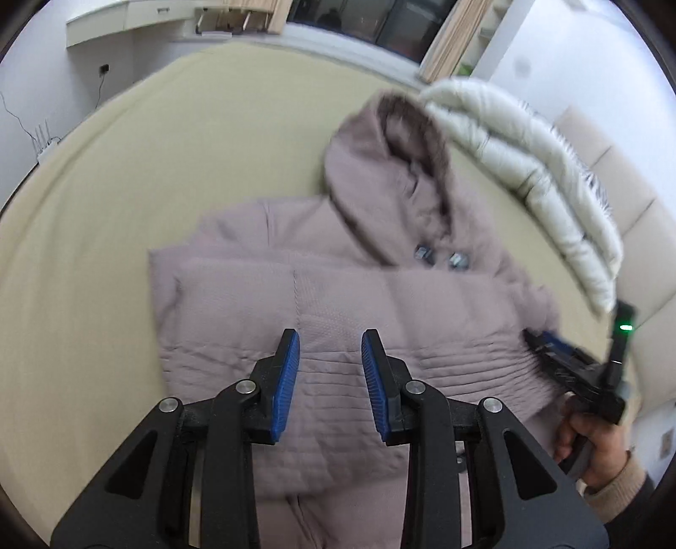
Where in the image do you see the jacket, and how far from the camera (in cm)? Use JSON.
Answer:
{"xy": [338, 295], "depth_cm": 17.3}

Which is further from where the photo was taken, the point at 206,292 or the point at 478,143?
the point at 478,143

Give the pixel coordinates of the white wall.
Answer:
[38,76]

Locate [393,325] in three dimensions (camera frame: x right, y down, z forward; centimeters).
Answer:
(4.2, 3.5, 17.6)

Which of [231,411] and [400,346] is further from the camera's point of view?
[400,346]

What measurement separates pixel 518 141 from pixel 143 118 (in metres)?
0.961

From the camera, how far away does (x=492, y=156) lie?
0.637 m

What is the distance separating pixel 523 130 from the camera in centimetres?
54.3

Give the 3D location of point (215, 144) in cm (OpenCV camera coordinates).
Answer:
(-16.2, -18.0, 29.5)

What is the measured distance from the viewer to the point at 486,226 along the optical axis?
292mm

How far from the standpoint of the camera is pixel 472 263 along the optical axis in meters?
0.264

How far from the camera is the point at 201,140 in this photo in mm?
291

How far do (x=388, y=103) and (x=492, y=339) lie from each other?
0.354 meters

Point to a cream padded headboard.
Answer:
(642,220)

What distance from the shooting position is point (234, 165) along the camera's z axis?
27.8 centimetres

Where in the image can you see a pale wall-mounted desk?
(126, 21)

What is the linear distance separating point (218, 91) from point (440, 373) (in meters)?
0.635

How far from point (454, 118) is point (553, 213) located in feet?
1.457

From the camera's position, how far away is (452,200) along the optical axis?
305 millimetres

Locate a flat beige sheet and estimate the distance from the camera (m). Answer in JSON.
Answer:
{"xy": [190, 139], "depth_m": 0.286}

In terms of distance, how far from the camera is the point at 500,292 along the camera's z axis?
0.773 feet

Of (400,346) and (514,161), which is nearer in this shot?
(400,346)
